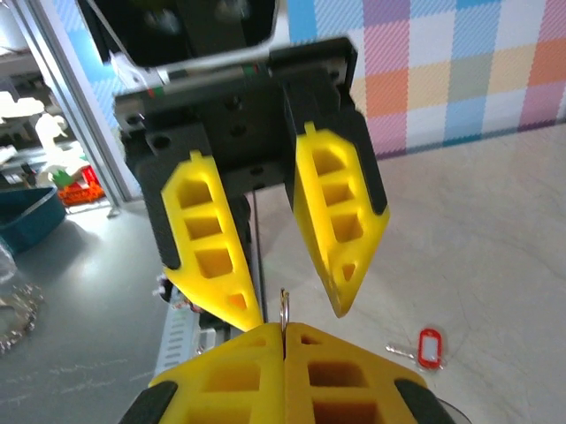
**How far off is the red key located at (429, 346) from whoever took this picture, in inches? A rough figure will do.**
approx. 14 in

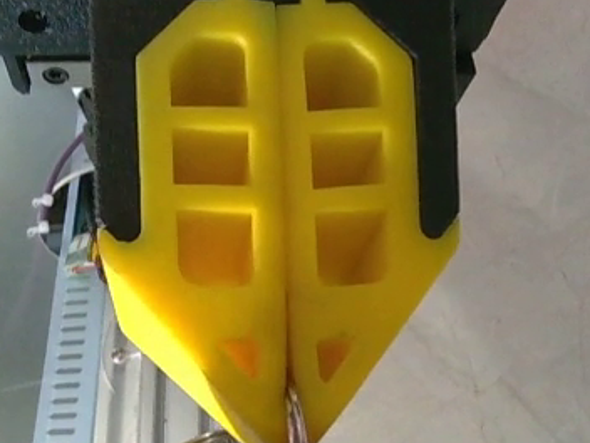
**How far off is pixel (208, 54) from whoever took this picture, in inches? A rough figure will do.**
approx. 4 in

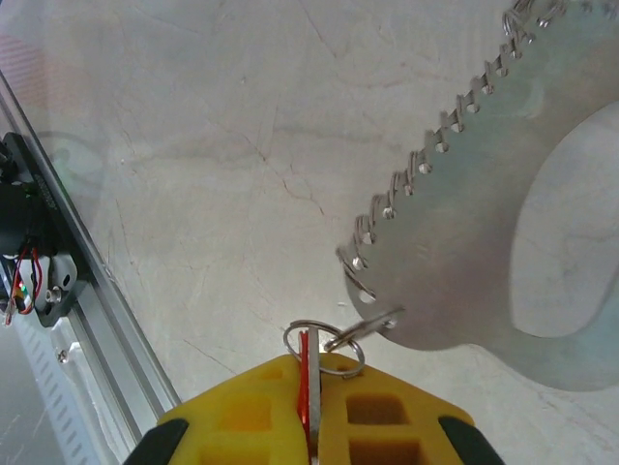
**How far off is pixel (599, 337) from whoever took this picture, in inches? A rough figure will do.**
approx. 5 in

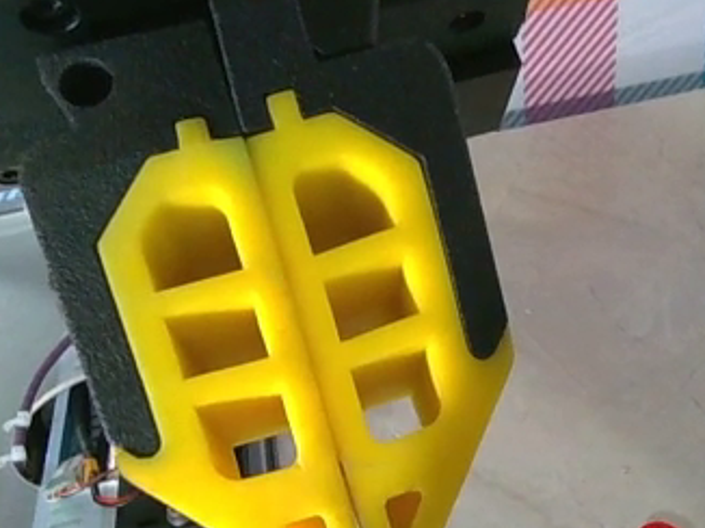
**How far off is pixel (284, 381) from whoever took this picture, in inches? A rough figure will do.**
approx. 4 in

